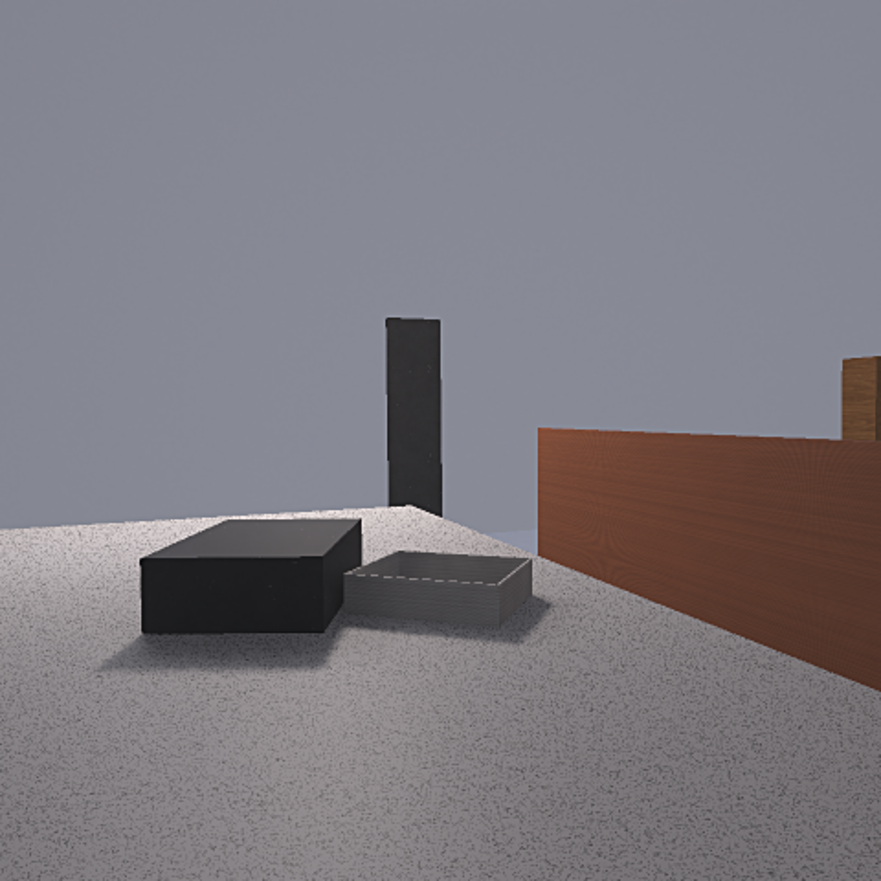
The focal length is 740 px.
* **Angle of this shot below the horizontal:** 2 deg
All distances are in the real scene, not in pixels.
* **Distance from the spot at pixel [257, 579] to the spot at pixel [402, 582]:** 14 centimeters
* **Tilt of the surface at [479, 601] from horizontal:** 90 deg
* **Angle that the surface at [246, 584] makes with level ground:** 90 deg
